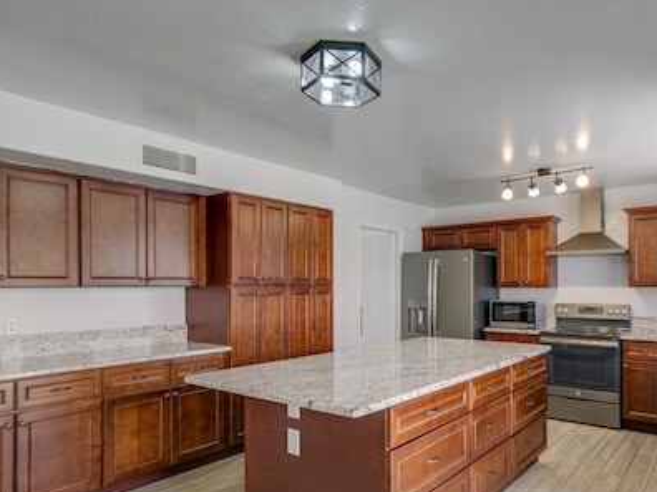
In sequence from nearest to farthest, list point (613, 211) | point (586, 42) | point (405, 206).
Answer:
point (586, 42) → point (613, 211) → point (405, 206)

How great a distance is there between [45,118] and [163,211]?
0.95 meters

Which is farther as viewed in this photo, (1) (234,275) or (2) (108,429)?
(1) (234,275)

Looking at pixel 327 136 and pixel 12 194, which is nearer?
pixel 12 194

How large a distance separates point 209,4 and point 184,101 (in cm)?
113

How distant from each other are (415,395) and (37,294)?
8.82 ft

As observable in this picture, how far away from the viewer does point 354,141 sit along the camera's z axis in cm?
377

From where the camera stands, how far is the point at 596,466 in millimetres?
3342

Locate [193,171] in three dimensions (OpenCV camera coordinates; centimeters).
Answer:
(-104, -57, 386)

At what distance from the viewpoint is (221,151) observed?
4069 mm

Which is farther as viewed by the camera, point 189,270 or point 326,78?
point 189,270

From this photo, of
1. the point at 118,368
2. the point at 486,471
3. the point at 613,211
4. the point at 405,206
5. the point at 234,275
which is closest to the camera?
the point at 486,471

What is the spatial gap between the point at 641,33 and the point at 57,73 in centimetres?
289

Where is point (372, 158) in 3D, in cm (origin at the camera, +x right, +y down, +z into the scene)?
(41, -76, 424)

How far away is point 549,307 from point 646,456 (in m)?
2.16

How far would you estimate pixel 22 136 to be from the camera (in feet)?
9.93

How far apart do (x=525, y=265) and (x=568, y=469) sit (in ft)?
8.68

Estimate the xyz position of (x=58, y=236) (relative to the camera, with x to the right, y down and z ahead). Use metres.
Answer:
(-1.72, -0.05, 3.22)

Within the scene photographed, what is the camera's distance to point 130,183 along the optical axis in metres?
3.60

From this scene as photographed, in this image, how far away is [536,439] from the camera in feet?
10.9

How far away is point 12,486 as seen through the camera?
2675 mm

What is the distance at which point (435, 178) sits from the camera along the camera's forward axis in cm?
491

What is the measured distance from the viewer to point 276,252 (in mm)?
4118
